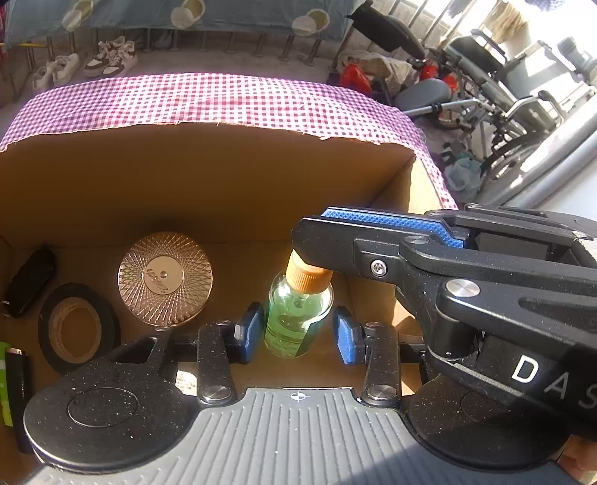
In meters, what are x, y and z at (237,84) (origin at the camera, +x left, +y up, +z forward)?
(0.075, 0.195, 0.292)

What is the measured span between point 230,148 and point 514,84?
57.69 inches

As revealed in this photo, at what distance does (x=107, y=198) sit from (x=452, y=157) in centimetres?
106.9

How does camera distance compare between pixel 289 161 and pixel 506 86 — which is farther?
pixel 506 86

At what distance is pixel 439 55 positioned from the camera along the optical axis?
0.870 meters

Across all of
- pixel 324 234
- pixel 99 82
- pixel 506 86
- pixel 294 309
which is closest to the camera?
pixel 324 234

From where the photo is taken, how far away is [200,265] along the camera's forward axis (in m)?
0.148

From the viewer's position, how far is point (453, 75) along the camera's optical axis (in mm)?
1003

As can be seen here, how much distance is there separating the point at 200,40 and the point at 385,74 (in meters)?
0.873

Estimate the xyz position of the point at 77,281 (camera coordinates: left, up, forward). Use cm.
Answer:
(15.4, -2.5, 14.8)

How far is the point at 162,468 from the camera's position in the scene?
35mm

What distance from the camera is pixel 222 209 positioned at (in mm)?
164

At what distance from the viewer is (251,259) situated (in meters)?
0.201

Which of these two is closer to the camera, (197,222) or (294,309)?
(294,309)

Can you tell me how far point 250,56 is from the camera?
1110 mm

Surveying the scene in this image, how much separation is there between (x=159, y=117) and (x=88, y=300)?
0.194 m

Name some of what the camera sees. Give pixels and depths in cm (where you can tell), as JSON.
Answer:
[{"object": "round gold lid", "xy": [165, 279], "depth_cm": 13.6}, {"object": "cardboard box", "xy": [209, 128], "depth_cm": 11.1}, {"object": "black tape roll", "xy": [76, 328], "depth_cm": 13.2}, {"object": "black fob", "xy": [29, 280]}, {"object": "lighter", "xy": [16, 388]}]

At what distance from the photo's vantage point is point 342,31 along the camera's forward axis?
103.3 cm
